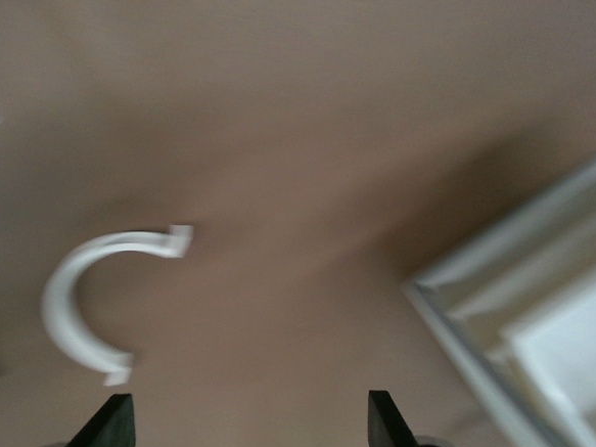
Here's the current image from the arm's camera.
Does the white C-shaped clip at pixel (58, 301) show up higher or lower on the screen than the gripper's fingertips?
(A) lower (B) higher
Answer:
(B)
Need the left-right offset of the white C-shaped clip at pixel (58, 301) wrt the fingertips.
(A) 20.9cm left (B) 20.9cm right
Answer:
(A)
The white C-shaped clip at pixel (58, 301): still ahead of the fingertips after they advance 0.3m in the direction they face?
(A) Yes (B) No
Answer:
(B)
